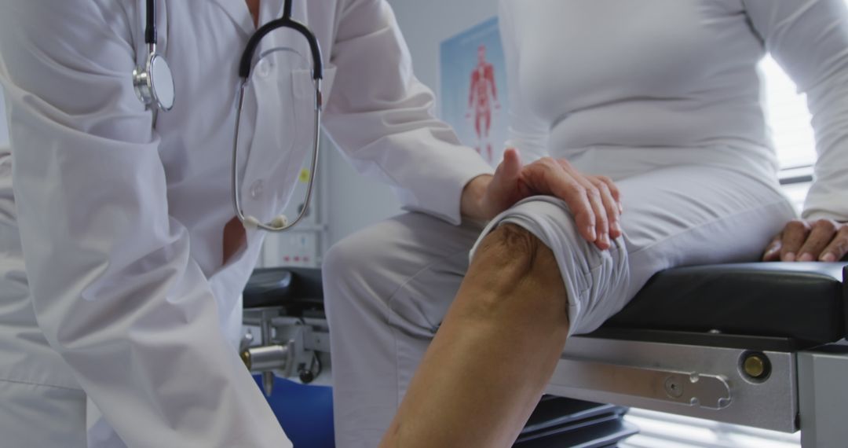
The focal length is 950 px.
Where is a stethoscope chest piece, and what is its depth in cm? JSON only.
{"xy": [155, 82], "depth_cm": 105.8}
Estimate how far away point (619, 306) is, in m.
1.176
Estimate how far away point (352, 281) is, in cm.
131.6
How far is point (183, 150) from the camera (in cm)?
120.1
